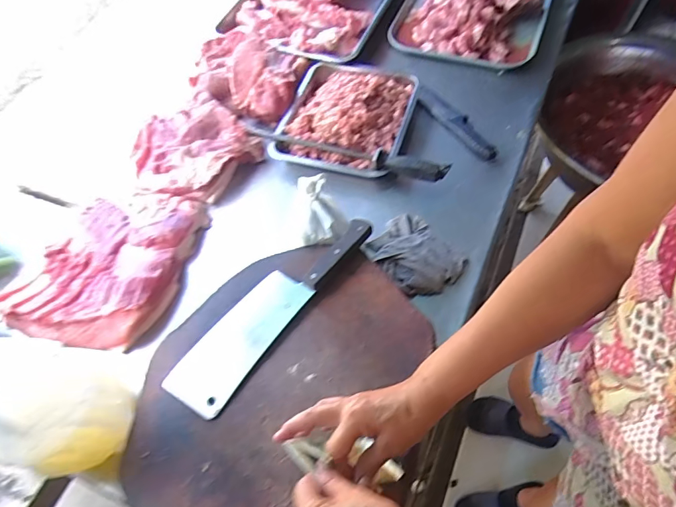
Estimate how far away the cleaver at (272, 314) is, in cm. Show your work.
Edges: (357, 219), (193, 412)
Physical span ≈ 36.9 cm
Apparent span = √((357 − 193)² + (412 − 219)²) = 253 px
Focal length ≈ 430 px
Depth = focal length × physical span / apparent span = 430 × 36.9 / 253 = 62.7 cm
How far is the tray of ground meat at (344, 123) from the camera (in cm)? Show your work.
Edges: (284, 118), (403, 142)
Physical span ≈ 25.5 cm
Apparent span = √((403 − 284)² + (142 − 118)²) = 121 px
Depth = focal length × physical span / apparent span = 430 × 25.5 / 121 = 90.6 cm
